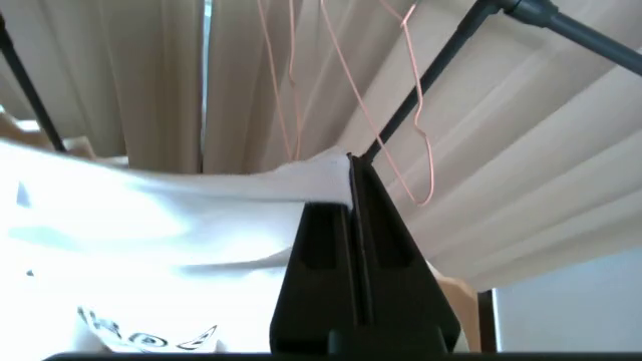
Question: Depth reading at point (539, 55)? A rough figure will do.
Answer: 622 mm.

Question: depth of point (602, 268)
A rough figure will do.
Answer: 1097 mm.

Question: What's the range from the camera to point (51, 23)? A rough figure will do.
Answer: 818 mm.

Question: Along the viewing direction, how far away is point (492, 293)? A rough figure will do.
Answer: 1507 mm.

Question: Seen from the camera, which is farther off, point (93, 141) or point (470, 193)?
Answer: Point (93, 141).

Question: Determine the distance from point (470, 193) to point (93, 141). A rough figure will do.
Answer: 1371 mm.

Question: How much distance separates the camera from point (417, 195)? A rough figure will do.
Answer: 1095 mm.

